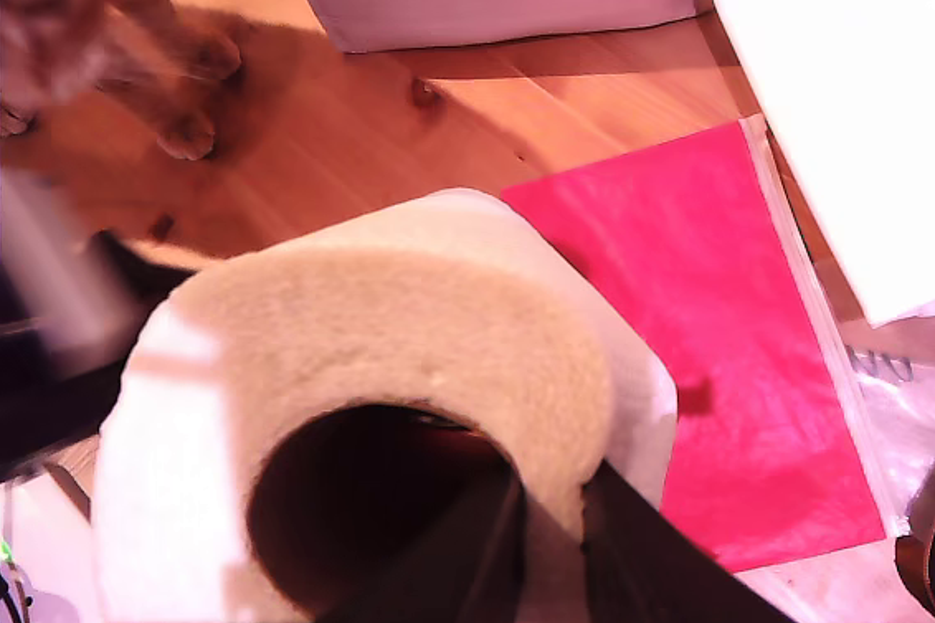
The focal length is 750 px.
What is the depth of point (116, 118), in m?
0.560
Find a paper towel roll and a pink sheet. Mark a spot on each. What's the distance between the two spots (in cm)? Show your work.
Paper towel roll: pixel (433, 304), depth ≈ 10.8 cm
Pink sheet: pixel (664, 225), depth ≈ 46.2 cm
Offset in the image plane ≈ 11.0 cm
Depth offset = 46.2 - 10.8 = 35.4 cm
Total distance = sqrt(offset in the image plane^2 + depth offset^2) = sqrt(11.0^2 + 35.4^2) = 37.1 cm
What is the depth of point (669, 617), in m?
0.080
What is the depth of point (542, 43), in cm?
51.2
